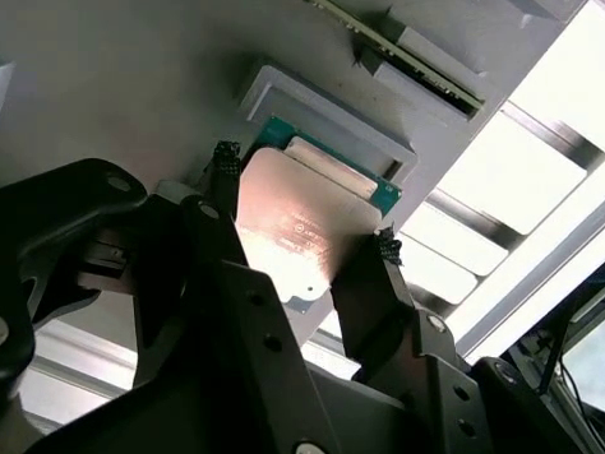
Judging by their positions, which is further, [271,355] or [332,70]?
[332,70]

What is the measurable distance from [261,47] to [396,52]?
0.144 feet

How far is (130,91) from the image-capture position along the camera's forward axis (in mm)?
160

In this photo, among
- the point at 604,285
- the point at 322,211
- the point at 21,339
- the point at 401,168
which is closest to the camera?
the point at 21,339

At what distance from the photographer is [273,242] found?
14.8cm

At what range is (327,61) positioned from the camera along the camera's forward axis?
160 millimetres

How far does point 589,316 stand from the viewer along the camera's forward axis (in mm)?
1182

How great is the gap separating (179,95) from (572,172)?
0.470 feet

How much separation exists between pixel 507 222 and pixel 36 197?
171mm

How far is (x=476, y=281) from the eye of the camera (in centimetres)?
21.6

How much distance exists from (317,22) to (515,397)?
0.115 meters

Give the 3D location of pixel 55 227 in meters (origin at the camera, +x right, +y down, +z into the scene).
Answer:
(-0.043, 0.000, 0.085)

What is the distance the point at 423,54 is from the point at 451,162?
0.051 meters

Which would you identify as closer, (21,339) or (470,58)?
(21,339)

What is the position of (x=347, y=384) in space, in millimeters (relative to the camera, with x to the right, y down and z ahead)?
(8, 28, 89)

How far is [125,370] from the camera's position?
0.229 m

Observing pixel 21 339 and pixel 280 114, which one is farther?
pixel 280 114

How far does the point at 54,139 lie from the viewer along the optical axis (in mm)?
166

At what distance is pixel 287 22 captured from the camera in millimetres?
154

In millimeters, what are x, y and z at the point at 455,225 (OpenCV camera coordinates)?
(58, -1, 201)

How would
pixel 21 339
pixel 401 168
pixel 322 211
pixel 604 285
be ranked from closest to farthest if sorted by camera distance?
pixel 21 339, pixel 322 211, pixel 401 168, pixel 604 285

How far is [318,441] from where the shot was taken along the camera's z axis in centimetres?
6.5
